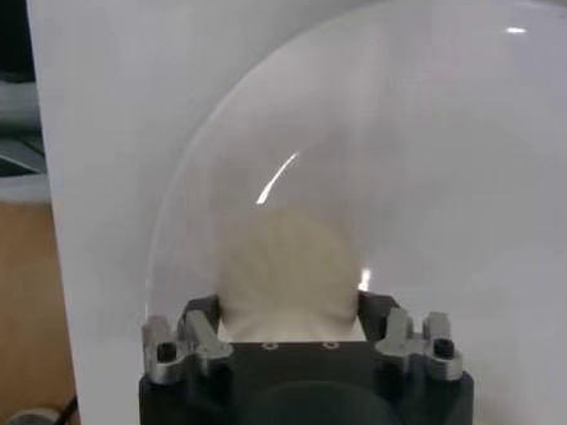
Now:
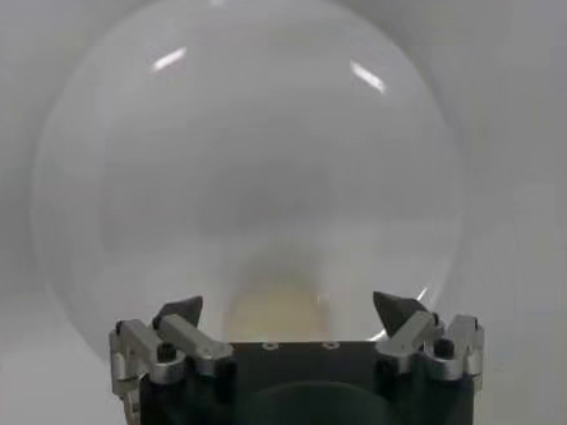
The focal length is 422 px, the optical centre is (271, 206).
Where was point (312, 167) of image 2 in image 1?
[519, 253]
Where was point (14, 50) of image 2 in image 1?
[132, 86]
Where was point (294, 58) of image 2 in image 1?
[508, 96]
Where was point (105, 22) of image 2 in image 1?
[243, 47]
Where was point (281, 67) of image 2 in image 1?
[487, 109]
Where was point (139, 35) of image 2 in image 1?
[292, 69]
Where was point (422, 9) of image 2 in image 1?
out of view
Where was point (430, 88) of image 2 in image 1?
out of view
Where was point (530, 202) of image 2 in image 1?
out of view
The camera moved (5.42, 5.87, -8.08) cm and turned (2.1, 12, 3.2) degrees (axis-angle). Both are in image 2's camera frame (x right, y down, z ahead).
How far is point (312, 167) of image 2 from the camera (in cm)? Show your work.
Match in image 1: (519, 253)
Lens distortion: small
With the camera's turn undone = (519, 253) rotated by (-2.1, -12, -3.2) degrees = (415, 253)
Shift in x = 415 − 312 = 103 px
Pixels from centre = 415 − 271 = 144 px
Depth = (focal length × move right − pixels from centre × move ahead) ÷ shift = (422 × 5.42 − 144 × (-8.08)) ÷ 103 = (2287.24 − (-1163.52)) ÷ 103 = 3450.76 ÷ 103 = 33.5 cm
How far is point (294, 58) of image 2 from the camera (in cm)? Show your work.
Match in image 1: (508, 96)
Lens distortion: small
With the camera's turn undone = (508, 96) rotated by (-2.1, -12, -3.2) degrees = (396, 112)
Shift in x = 396 − 294 = 102 px
Pixels from centre = 396 − 271 = 125 px
Depth = (focal length × move right − pixels from centre × move ahead) ÷ shift = (422 × 5.42 − 125 × (-8.08)) ÷ 102 = (2287.24 − (-1010)) ÷ 102 = 3297.24 ÷ 102 = 32.3 cm
